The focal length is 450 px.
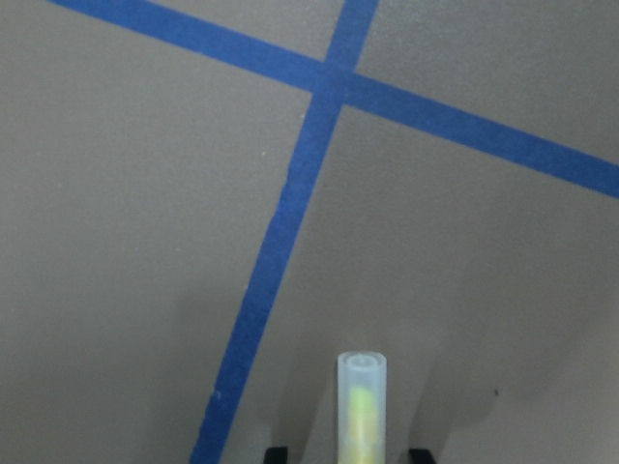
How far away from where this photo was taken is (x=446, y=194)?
0.477 ft

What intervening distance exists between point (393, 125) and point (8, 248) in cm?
13.5

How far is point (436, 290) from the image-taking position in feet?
0.490

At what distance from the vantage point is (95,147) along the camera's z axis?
14.5 cm

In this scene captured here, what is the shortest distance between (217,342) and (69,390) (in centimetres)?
5.5

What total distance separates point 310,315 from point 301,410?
0.034 metres

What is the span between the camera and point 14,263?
0.150 m

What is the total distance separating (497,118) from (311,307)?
8.6 cm

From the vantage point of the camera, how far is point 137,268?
150 millimetres

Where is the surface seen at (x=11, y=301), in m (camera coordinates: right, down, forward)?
(-0.102, 0.024, 0.152)

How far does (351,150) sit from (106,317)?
10.0cm

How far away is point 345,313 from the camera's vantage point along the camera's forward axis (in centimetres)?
15.0

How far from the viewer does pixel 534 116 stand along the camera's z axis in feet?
0.467

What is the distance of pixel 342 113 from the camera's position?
14.3 centimetres

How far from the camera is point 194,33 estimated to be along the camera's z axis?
0.141 metres

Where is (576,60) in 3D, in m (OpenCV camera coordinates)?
(0.084, -0.054, 0.140)

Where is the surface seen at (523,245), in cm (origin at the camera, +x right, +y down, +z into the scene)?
(7.1, 0.5, 14.7)

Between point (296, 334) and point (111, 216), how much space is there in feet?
0.241
